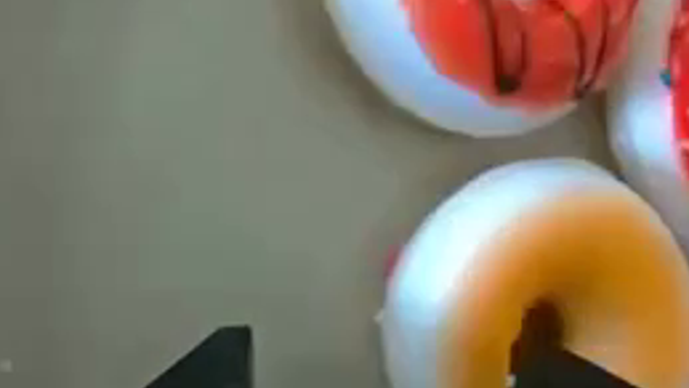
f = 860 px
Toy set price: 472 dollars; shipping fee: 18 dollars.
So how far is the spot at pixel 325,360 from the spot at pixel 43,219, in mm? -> 46
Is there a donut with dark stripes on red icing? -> Yes, the one at the top has dark stripes on its red icing.
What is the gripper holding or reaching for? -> Seemingly the orange-and-white donut.
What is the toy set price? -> 472 dollars
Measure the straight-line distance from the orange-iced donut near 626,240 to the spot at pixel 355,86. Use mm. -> 45
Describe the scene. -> Toy-like donuts sit on a plain greyish surface, grouped toward the right. One is white and golden orange with a hole, and the others have red tops. Dark gripper fingertips show at the bottom edge.
